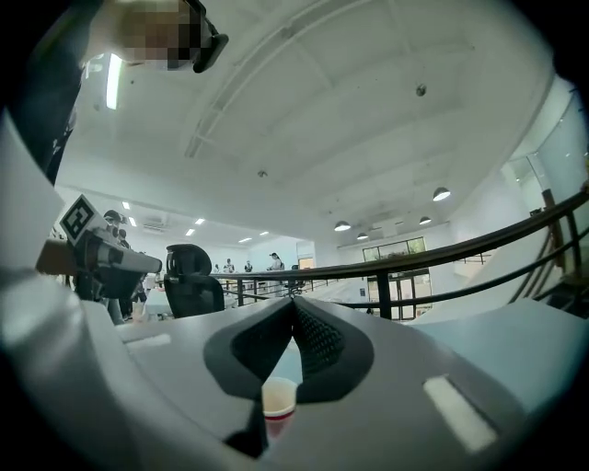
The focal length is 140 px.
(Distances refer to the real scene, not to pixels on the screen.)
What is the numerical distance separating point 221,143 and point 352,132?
2756 millimetres

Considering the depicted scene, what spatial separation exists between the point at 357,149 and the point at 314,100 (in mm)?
1630

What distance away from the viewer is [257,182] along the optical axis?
3.83 metres

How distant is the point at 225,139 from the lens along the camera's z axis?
93.04 inches

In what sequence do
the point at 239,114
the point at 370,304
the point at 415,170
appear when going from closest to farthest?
the point at 370,304
the point at 239,114
the point at 415,170

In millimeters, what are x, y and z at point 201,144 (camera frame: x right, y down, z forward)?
(-1856, -1661, 2175)

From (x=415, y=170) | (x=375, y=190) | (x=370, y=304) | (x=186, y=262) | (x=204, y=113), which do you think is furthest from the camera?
(x=375, y=190)

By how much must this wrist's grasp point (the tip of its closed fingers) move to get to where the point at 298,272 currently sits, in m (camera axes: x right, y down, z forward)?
(0.028, 0.253, 0.848)

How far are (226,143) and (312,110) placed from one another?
1.83 meters

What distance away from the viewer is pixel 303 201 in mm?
5164

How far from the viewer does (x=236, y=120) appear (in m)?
2.04

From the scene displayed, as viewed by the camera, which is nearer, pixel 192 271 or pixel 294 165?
pixel 192 271

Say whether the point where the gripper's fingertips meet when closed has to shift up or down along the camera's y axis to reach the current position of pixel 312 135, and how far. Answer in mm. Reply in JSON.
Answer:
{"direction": "up", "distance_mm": 2039}

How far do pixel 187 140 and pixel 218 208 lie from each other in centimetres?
166.5

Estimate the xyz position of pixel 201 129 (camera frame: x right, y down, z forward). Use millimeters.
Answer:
(-1676, -1777, 1866)

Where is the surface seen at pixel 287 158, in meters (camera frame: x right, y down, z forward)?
(-0.198, -1.742, 3.209)

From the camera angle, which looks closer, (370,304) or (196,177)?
(370,304)

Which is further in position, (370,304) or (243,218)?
(243,218)

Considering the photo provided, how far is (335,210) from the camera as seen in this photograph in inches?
229.90

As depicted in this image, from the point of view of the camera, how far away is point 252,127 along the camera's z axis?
7.443 ft

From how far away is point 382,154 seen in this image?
9.938ft

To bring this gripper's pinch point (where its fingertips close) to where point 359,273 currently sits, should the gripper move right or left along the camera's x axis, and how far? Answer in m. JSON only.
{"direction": "right", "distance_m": 0.358}

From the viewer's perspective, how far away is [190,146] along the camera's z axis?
84.01 inches

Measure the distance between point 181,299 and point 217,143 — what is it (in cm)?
292.3

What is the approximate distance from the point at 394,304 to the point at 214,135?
345.7 cm

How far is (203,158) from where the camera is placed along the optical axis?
8.534 ft

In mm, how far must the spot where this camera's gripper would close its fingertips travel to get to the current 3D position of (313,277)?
824
